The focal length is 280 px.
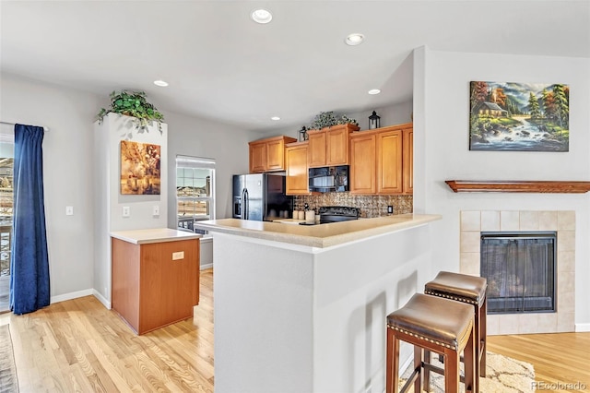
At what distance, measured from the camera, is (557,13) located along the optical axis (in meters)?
2.01

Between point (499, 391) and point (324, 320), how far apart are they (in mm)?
1533

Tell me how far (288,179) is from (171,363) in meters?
3.38

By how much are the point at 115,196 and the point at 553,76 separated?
4706 mm

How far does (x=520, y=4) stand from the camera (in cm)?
191

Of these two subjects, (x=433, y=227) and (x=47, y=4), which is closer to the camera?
(x=47, y=4)

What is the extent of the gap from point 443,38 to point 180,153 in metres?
3.84

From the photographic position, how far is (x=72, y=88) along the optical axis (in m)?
3.40

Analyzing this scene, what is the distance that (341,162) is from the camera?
420cm

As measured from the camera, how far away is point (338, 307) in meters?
1.39

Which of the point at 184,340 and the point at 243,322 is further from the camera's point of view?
the point at 184,340

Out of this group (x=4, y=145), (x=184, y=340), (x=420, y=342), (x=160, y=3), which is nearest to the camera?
(x=420, y=342)

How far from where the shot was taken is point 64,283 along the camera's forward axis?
341cm

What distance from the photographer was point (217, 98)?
3.75 m

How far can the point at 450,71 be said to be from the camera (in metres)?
2.60

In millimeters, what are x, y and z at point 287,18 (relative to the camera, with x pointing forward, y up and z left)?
(2049, 1295, 57)

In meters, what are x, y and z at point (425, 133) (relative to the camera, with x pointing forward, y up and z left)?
(2.53, 0.57, -1.17)

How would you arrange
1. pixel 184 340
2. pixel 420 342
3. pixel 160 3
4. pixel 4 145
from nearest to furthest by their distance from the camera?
pixel 420 342 < pixel 160 3 < pixel 184 340 < pixel 4 145

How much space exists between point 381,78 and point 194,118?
3.08 metres

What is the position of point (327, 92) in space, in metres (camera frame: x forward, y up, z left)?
(3.56, 1.31, -0.41)

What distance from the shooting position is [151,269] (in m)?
2.71

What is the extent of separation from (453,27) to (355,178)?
88.5 inches

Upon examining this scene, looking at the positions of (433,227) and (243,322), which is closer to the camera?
(243,322)
